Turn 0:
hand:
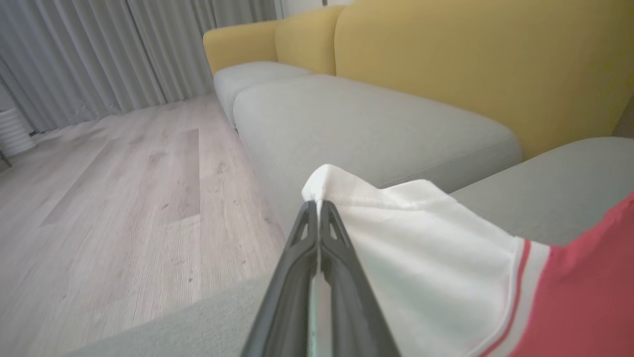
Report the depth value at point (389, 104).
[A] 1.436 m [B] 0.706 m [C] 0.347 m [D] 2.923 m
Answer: B
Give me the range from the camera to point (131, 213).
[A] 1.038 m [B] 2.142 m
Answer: A
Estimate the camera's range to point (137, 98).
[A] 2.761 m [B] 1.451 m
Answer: A
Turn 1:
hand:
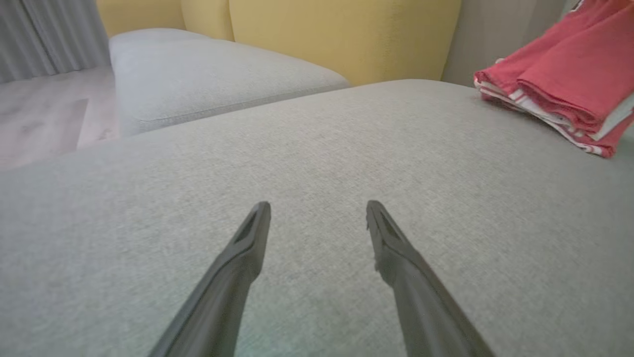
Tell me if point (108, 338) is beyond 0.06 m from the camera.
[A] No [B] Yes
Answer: B
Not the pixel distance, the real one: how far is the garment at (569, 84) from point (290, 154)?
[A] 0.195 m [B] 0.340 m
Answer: B
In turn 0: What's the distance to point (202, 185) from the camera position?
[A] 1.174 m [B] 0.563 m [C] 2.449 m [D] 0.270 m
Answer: A
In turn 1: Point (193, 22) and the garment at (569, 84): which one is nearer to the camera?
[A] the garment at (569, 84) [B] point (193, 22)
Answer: A
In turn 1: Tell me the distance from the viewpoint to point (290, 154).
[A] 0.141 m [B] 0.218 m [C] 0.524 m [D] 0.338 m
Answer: B
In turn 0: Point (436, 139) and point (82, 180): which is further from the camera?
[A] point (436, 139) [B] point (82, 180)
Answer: B
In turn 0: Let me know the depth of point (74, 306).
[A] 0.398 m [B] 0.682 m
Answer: B
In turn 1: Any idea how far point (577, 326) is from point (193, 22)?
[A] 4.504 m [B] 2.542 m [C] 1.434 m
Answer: B
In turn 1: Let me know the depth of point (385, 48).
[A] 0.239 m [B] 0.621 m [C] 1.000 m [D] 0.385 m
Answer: B
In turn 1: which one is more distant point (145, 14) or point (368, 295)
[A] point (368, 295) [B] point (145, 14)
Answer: B
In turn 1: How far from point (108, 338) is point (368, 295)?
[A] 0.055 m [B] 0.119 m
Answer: B
